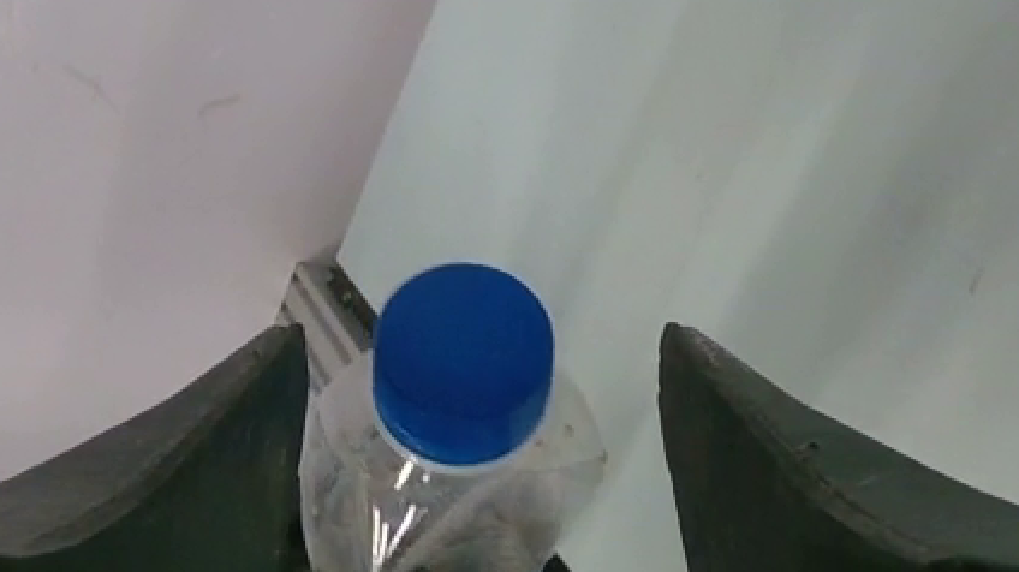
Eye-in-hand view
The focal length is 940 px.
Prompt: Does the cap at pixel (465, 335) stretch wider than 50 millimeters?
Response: nope

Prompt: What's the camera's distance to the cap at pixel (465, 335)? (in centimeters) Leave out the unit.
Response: 15.0

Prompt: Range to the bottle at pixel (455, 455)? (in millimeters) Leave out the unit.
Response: 152

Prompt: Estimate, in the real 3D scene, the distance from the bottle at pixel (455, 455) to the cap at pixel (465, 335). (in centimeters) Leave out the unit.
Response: 2.0

